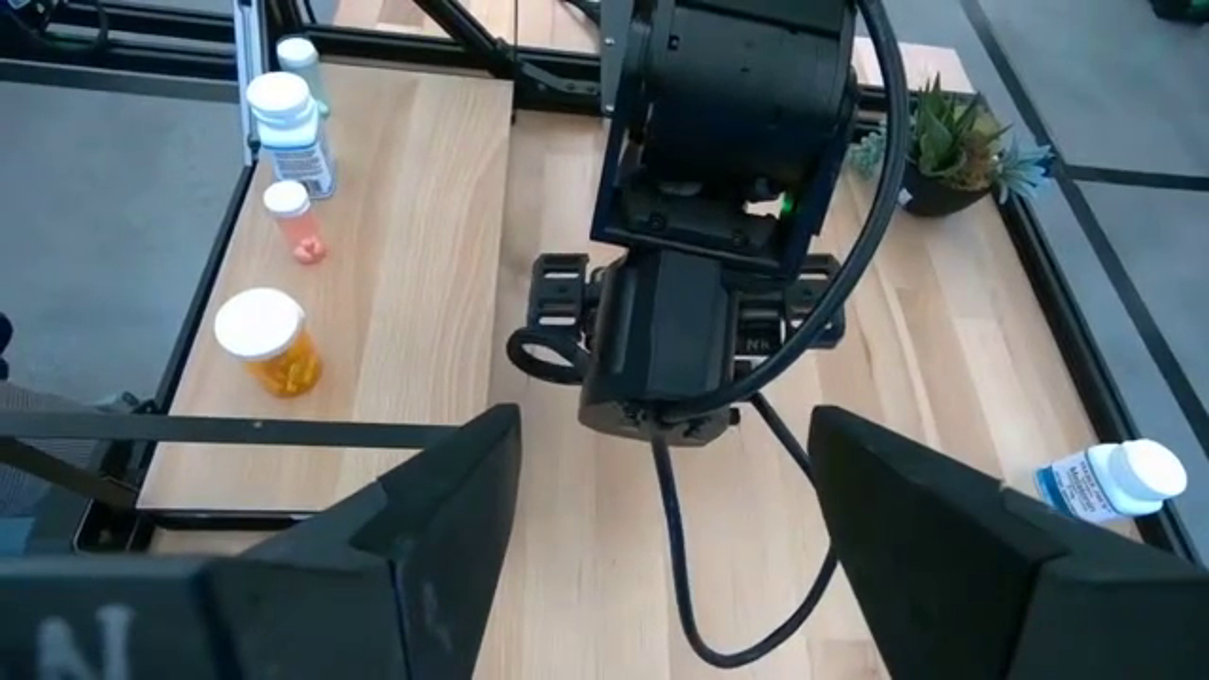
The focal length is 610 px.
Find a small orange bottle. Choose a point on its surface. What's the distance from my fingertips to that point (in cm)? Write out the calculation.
Where the fingertips would meet: pixel (664, 435), depth ~ 10.9 cm
Small orange bottle: pixel (261, 333), depth ~ 34.0 cm
Forward = object depth - fingertip depth = 34.0 - 10.9 = 23.1 cm
Right of the fingertips ~ -20.4 cm
Down from the fingertips ~ -1.7 cm
Total distance = sqrt(forward**2 + right**2 + down**2) = sqrt(23.1**2 + (-20.4)**2 + (-1.7)**2) = 30.9 cm
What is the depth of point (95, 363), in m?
1.319
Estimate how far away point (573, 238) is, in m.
0.548
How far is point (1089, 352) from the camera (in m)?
0.541
